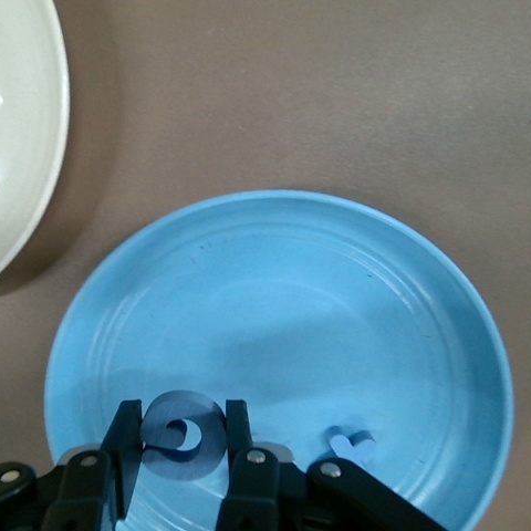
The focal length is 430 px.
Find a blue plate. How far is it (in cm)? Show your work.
Location: (302, 304)
Endpoints: (71, 306), (510, 383)
Size in pixels = √((510 − 71)² + (383 − 306)²) = 446 px
Physical size ≈ 18.3 cm
Distance = focal length × physical size / size in pixels = 430 × 18.3 / 446 = 17.6 cm
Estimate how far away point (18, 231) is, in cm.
18.1
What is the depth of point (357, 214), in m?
0.17
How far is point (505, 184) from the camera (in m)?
0.19
